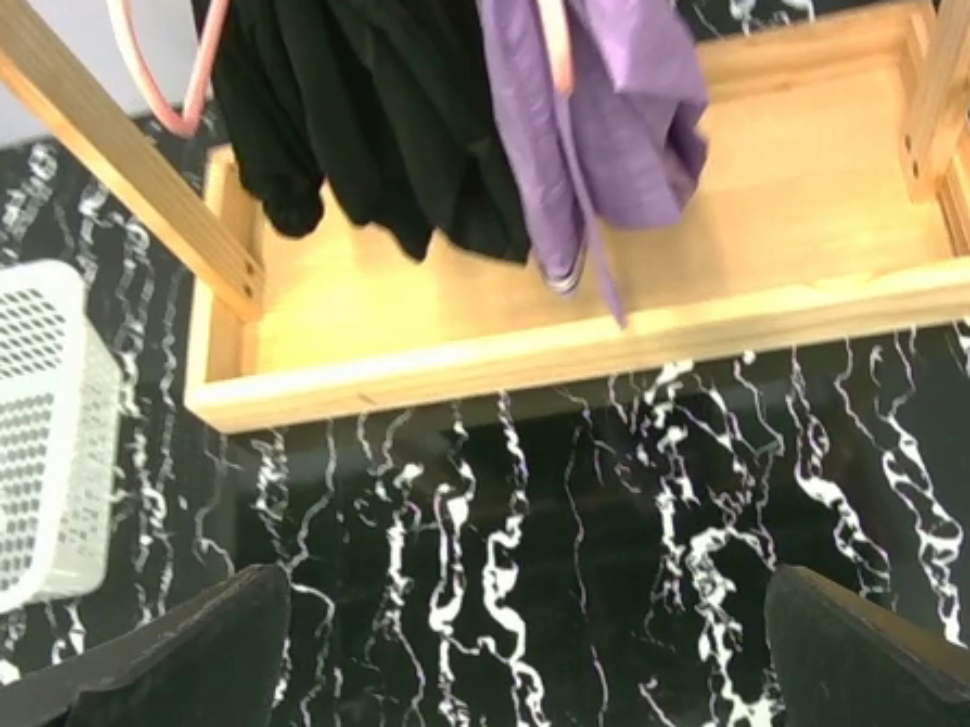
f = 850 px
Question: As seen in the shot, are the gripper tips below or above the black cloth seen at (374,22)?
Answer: The gripper tips appear below the black cloth seen at (374,22) in the shot.

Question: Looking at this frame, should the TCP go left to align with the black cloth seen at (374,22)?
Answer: yep

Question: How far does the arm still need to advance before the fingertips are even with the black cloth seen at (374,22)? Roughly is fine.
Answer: 33 cm or so.

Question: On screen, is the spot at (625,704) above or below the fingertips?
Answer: In the picture, the spot at (625,704) is below the fingertips.

